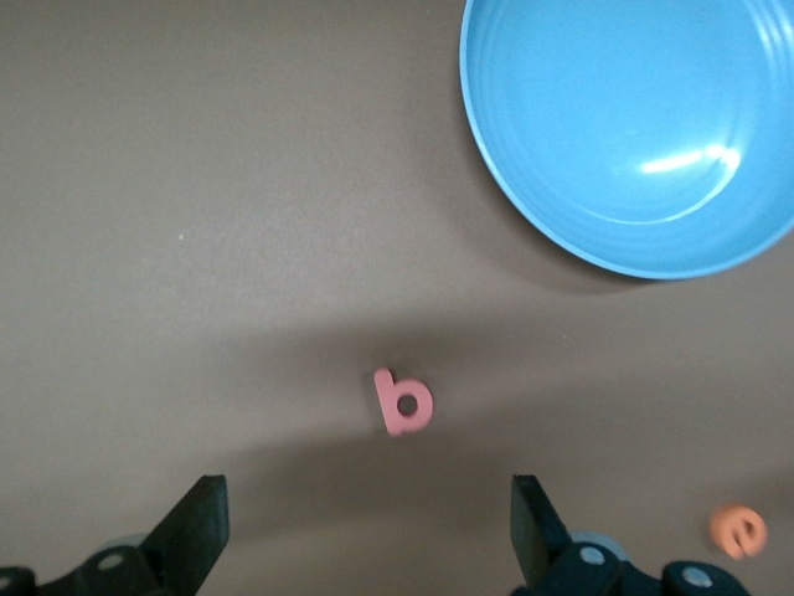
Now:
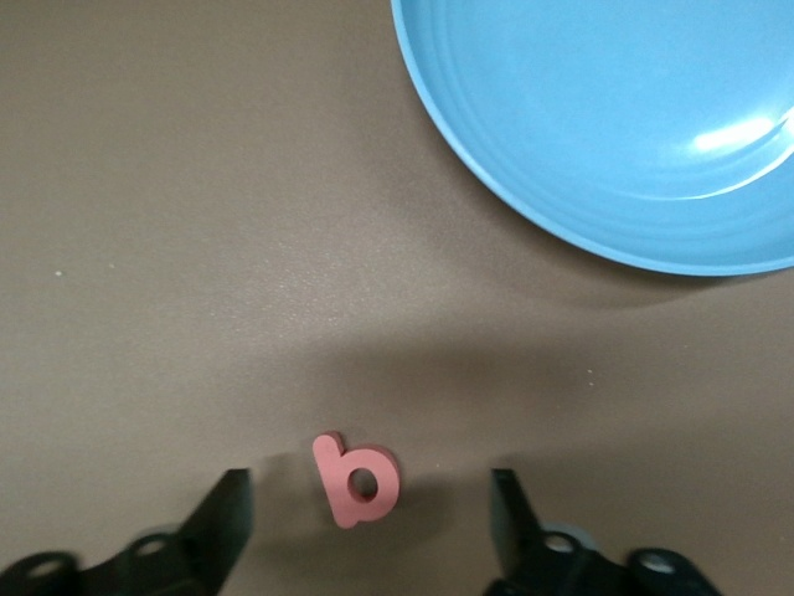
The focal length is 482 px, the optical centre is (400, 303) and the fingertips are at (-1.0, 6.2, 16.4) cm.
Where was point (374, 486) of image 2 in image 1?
[415, 406]
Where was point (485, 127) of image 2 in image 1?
[511, 157]
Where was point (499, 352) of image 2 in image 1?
[505, 319]
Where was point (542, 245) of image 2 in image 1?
[539, 245]
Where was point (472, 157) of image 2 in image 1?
[501, 177]
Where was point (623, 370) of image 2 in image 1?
[586, 337]
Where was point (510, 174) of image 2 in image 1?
[524, 193]
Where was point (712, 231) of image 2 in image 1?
[653, 247]
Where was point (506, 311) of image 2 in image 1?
[512, 290]
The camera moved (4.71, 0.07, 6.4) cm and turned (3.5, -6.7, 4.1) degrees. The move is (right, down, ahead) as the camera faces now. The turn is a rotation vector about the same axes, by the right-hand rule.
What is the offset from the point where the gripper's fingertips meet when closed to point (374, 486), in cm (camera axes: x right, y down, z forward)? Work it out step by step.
In image 1: (415, 406)
Lens distortion: small
With the camera's turn undone = (415, 406) rotated by (-3.5, 6.7, -4.1) degrees = (481, 435)
Shift in x = 481 - 374 = 107 px
Pixels from centre = 481 - 400 = 81 px
Depth = (focal length × move right - pixels from centre × move ahead) / shift = (482 × 4.71 - 81 × 6.4) / 107 = (2270.22 - 518.4) / 107 = 1751.82 / 107 = 16.4 cm
Right of the camera = (x - centre x) × depth / focal length = (374 - 400) × 16.4 / 482 = -0.9 cm
Down from the camera = (y - centre y) × depth / focal length = (486 - 303) × 16.4 / 482 = 6.2 cm
From the fingertips = (right, down, depth) - fingertips = (-0.9, 6.2, 16.4) - (-1.0, 6.2, 16.4) = (0.1, 0.0, 0.0) cm
Between the fingers? yes
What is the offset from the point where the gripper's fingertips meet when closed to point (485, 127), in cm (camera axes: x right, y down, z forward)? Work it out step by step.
In image 1: (511, 157)
Lens distortion: small
With the camera's turn undone = (511, 157) rotated by (-3.5, 6.7, -4.1) degrees = (560, 175)
Shift in x = 560 - 485 = 75 px
Pixels from centre = 560 - 400 = 160 px
Depth = (focal length × move right - pixels from centre × move ahead) / shift = (482 × 4.71 - 160 × 6.4) / 75 = (2270.22 - 1024) / 75 = 1246.22 / 75 = 16.6 cm
Right of the camera = (x - centre x) × depth / focal length = (485 - 400) × 16.6 / 482 = 2.9 cm
Down from the camera = (y - centre y) × depth / focal length = (127 - 303) × 16.6 / 482 = -6.1 cm
From the fingertips = (right, down, depth) - fingertips = (2.9, -6.1, 16.6) - (-1.0, 6.2, 16.4) = (3.9, -12.3, 0.2) cm
Between the fingers? no
